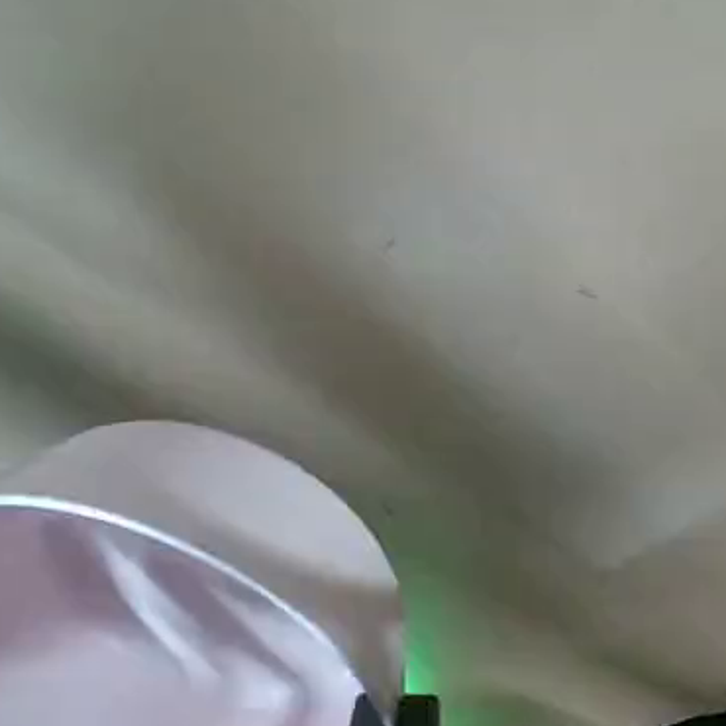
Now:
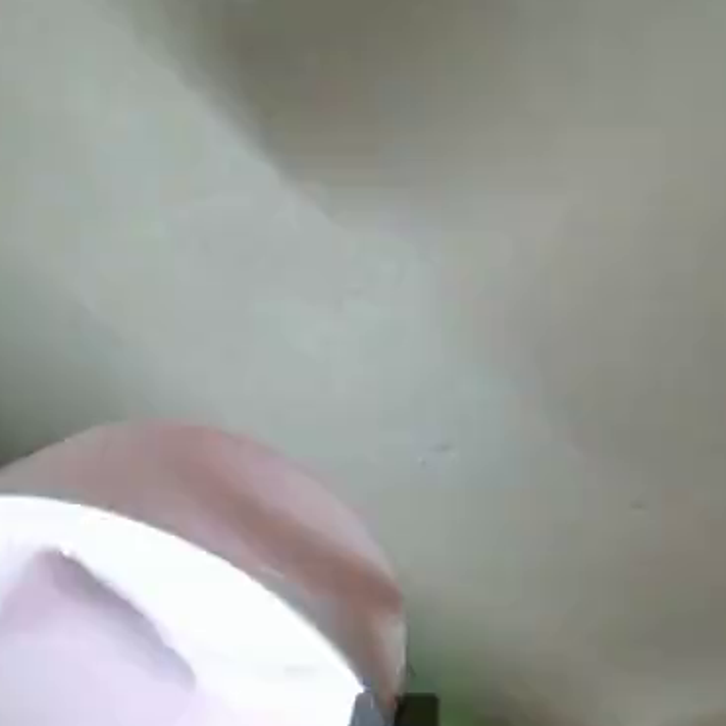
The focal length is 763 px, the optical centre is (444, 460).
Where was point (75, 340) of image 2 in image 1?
[18, 144]
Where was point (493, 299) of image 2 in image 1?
[417, 61]
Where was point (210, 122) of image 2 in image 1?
out of view
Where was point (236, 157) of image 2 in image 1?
out of view
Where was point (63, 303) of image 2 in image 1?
[1, 101]
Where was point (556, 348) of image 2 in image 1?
[484, 113]
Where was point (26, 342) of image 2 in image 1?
out of view
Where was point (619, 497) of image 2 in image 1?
[563, 283]
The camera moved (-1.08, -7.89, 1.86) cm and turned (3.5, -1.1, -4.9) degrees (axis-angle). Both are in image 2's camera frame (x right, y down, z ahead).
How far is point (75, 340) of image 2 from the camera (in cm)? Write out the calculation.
Same point in image 1: (18, 144)
Lens distortion: small
Corrected for the turn = (18, 144) rotated by (-3.5, 1.1, 4.9) degrees = (72, 167)
Disparity in y = 167 - 340 = -173 px
Pixels from centre = 167 - 460 = -293 px
Depth = (focal length · move down - pixels from centre · move ahead) / disparity = (763 · (-7.89) - (-293) · 1.86) / (-173) = (-6020.07 - (-544.98)) / (-173) = -5475.09 / (-173) = 31.6 cm
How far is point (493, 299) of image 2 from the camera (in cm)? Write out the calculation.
Same point in image 1: (417, 61)
Lens distortion: small
Corrected for the turn = (417, 61) rotated by (-3.5, 1.1, 4.9) degrees = (463, 118)
Disparity in y = 118 - 299 = -181 px
Pixels from centre = 118 - 460 = -342 px
Depth = (focal length · move down - pixels from centre · move ahead) / disparity = (763 · (-7.89) - (-342) · 1.86) / (-181) = (-6020.07 - (-636.12)) / (-181) = -5383.95 / (-181) = 29.7 cm
